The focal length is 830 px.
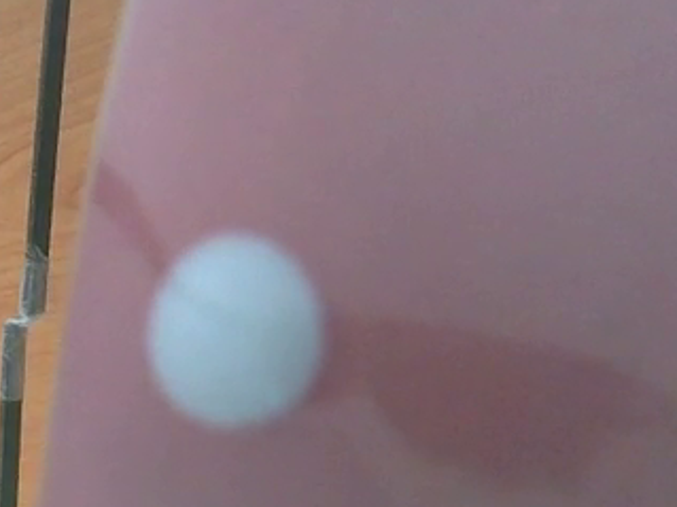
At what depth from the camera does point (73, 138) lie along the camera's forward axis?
0.343m

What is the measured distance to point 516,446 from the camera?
0.224 ft

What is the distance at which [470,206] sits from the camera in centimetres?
7.2

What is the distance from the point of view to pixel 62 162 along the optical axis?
1.122 ft

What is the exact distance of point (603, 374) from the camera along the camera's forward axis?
70 millimetres

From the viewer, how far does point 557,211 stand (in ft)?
0.235
